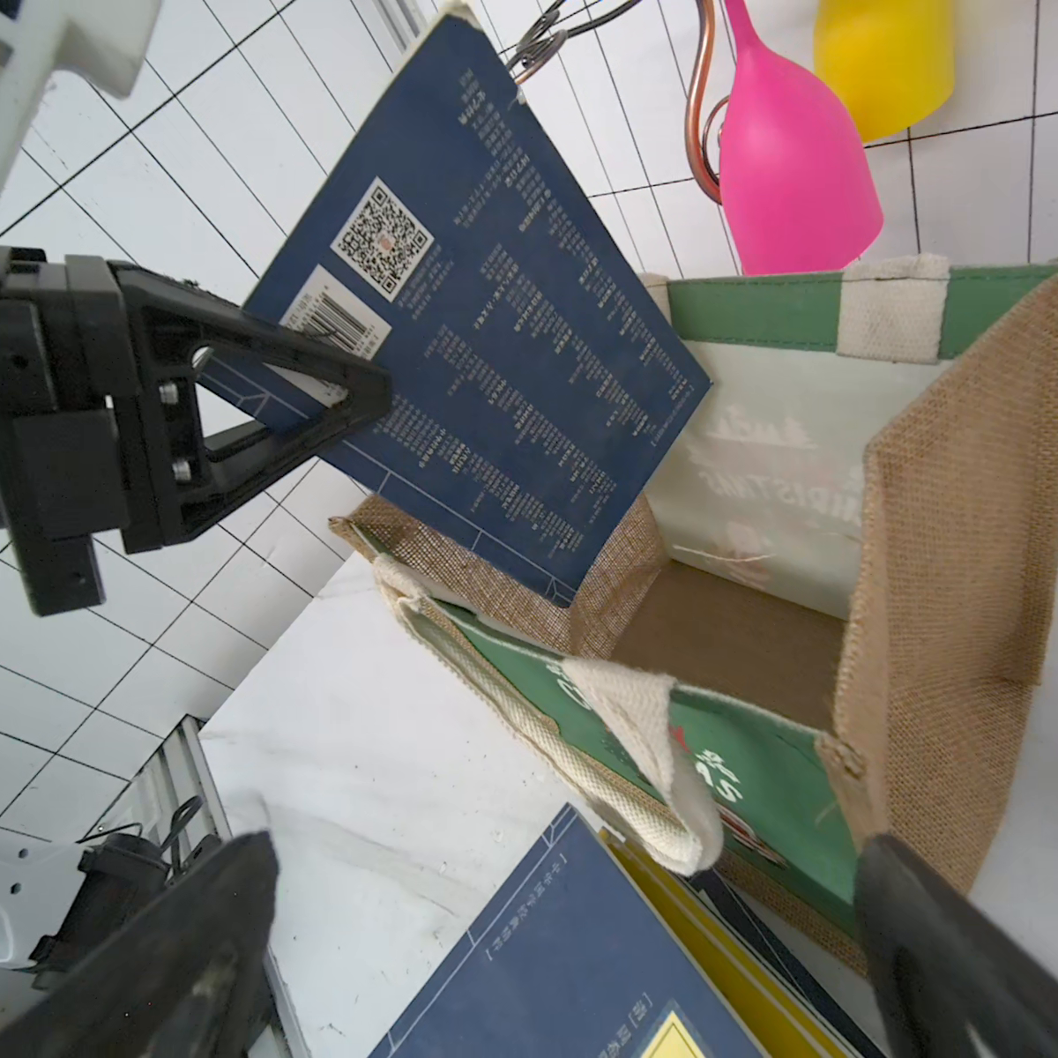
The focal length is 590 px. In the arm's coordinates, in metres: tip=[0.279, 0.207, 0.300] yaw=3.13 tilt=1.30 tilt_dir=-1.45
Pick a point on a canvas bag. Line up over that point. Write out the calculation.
Canvas bag: at (957, 512)
Where the gripper would land: (793, 1041)
Gap right in the picture ~ 0.105 m
Gap up in the picture ~ 0.118 m
Picture right, in the arm's axes = (cos(yaw), sin(yaw)) = (cos(3.13), sin(3.13)) = (-1.000, 0.012)
Picture up, in the arm's axes = (-sin(yaw), cos(yaw)) = (-0.012, -1.000)
Move = gap right * picture right + gap up * picture up = 0.105 * (-1.000, 0.012) + 0.118 * (-0.012, -1.000) = (-0.106, -0.117) m
Goal = tip + move = (0.279, 0.207) + (-0.106, -0.117) = (0.173, 0.090) m
Length of the move = sqrt((-0.106)**2 + (-0.117)**2) = 0.158 m
Lined up before moving (within 0.02 m)? 0.158 >= 0.02, so no
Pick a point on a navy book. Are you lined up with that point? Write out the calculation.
Navy book: at (501, 349)
Where the gripper would land: (793, 1041)
Gap right in the picture ~ -0.026 m
Gap up in the picture ~ 0.173 m
Picture right, in the arm's axes = (cos(yaw), sin(yaw)) = (cos(3.13), sin(3.13)) = (-1.000, 0.012)
Picture up, in the arm's axes = (-sin(yaw), cos(yaw)) = (-0.012, -1.000)
Move = gap right * picture right + gap up * picture up = -0.026 * (-1.000, 0.012) + 0.173 * (-0.012, -1.000) = (0.024, -0.173) m
Goal = tip + move = (0.279, 0.207) + (0.024, -0.173) = (0.303, 0.034) m
Length of the move = sqrt(0.024**2 + (-0.173)**2) = 0.175 m
Lined up (within 0.02 m)? 0.175 >= 0.02, so no
